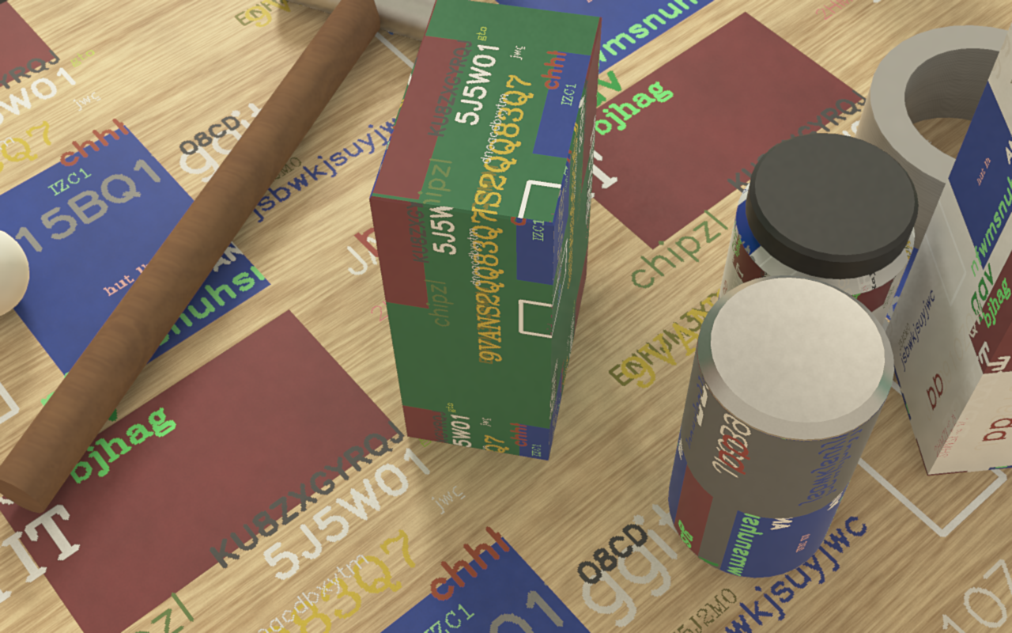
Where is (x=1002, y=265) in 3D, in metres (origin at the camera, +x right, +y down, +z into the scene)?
(0.173, -0.018, 0.451)

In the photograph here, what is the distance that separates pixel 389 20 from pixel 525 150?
274 millimetres

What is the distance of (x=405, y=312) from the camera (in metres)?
0.48

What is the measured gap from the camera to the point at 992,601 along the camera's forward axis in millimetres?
512

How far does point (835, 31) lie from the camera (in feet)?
2.27

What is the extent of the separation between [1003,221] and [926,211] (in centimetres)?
14.6

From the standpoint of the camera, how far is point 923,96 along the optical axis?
2.097 ft

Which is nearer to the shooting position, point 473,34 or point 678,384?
point 473,34

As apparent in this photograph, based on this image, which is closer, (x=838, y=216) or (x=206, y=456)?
(x=838, y=216)

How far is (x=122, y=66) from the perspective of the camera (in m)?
0.69

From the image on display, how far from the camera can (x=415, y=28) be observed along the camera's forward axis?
677 mm

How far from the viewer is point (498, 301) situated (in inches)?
18.07

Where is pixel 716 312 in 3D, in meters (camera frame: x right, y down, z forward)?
(0.072, -0.001, 0.445)

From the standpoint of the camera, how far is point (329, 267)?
0.61m

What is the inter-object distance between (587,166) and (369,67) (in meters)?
0.22

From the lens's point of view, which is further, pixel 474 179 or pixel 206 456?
pixel 206 456
